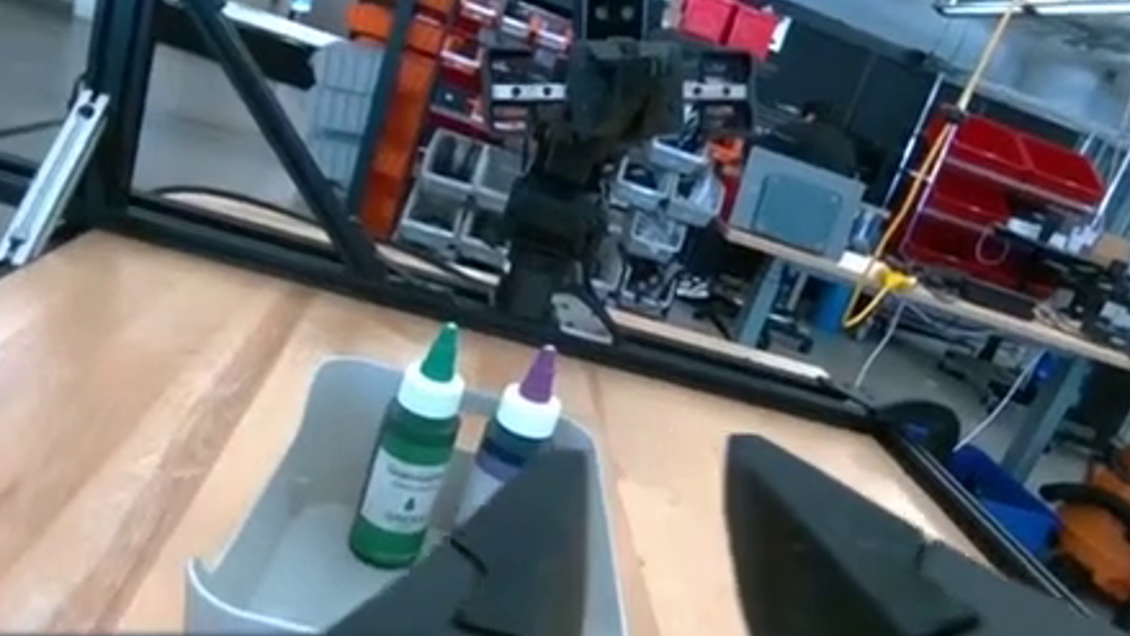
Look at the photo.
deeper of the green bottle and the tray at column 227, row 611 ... The green bottle.
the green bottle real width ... 3 centimetres.
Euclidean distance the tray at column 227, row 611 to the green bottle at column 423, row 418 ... 14 centimetres.
